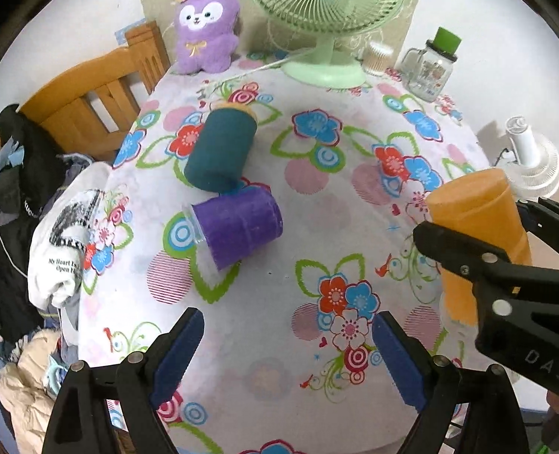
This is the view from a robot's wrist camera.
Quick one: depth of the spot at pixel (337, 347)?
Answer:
20.2cm.
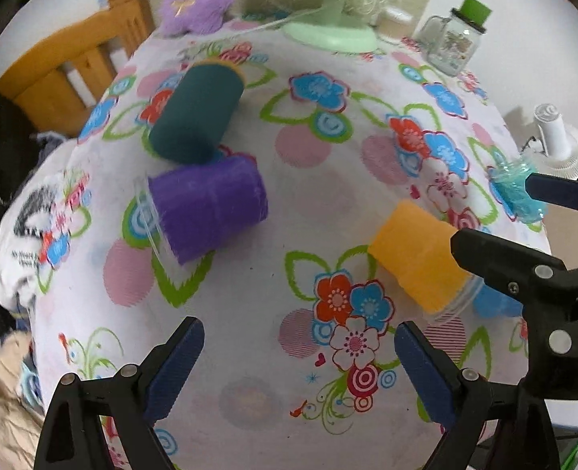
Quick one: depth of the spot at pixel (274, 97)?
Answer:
25.3cm.
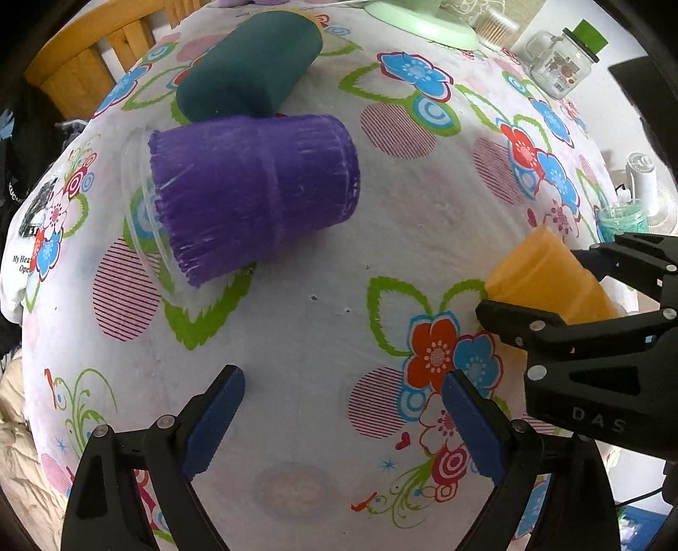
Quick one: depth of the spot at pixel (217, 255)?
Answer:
7.6cm.
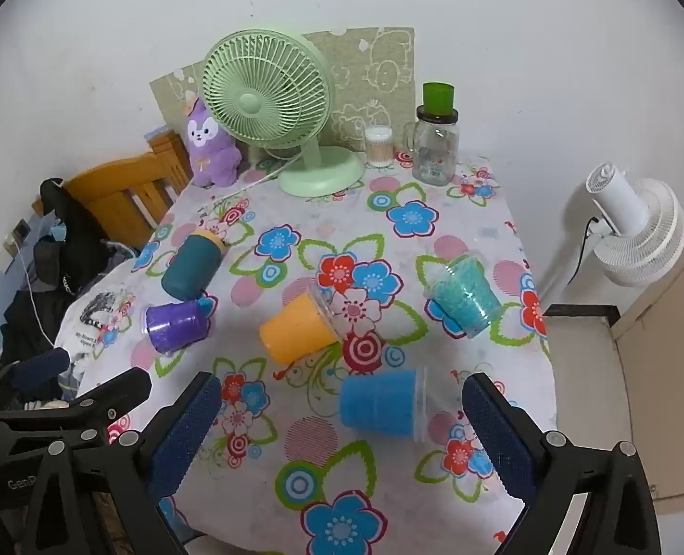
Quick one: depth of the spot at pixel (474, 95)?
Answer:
48.2cm.
